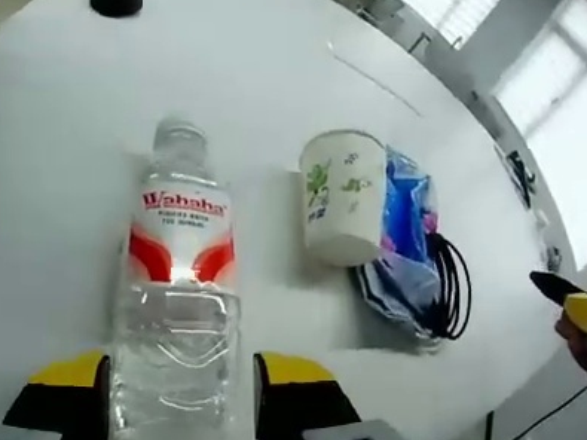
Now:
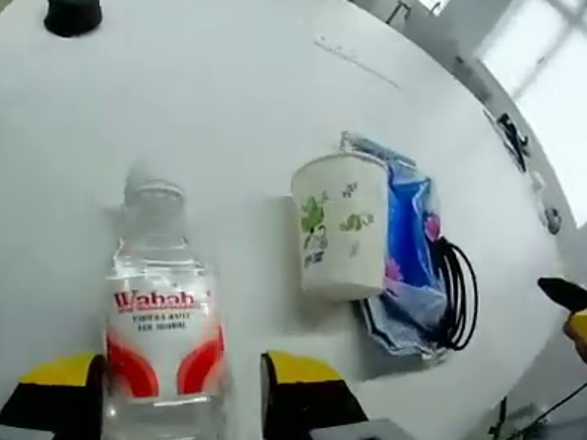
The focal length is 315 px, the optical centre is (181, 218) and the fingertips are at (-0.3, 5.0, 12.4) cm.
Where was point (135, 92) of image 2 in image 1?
[167, 69]
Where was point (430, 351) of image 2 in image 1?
[424, 332]
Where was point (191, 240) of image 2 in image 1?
[212, 175]
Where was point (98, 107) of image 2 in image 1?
[133, 76]
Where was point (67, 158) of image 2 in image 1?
[102, 111]
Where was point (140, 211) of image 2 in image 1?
[168, 150]
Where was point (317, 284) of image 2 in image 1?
[318, 238]
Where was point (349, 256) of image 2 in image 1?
[349, 212]
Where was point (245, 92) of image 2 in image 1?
[265, 85]
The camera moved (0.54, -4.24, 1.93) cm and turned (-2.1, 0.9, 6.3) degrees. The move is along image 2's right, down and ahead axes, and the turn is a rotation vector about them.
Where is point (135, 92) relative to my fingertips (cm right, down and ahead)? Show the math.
Match in image 1: (167, 69)
Lens distortion: too large to triangulate
Estimated depth ≈ 25.0 cm
Right of the camera ≈ -3.9 cm
Down from the camera ≈ -10.6 cm
Offset = (right, down, depth) − fingertips = (-3.9, -10.6, 25.0) − (-0.3, 5.0, 12.4) = (-3.6, -15.6, 12.6) cm
Between the fingers? no
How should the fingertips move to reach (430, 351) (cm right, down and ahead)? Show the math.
Match in image 1: (424, 332)
Lens distortion: too large to triangulate
Estimated depth ≈ 18.0 cm
Right of the camera ≈ 20.4 cm
Down from the camera ≈ 10.9 cm
Offset = (right, down, depth) − fingertips = (20.4, 10.9, 18.0) − (-0.3, 5.0, 12.4) = (20.7, 5.9, 5.6) cm
Between the fingers? no
